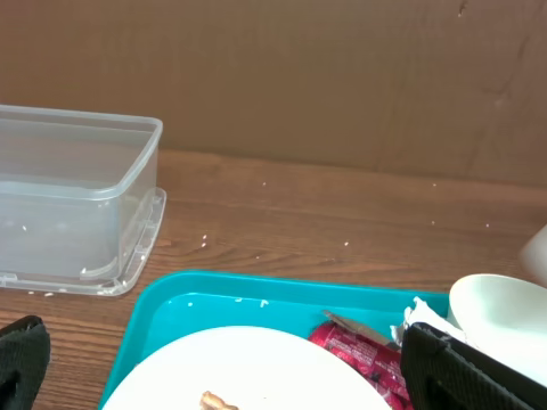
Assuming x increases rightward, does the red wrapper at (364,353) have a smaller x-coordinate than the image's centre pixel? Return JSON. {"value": "no"}
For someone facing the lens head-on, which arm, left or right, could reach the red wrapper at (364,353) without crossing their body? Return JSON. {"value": "left"}
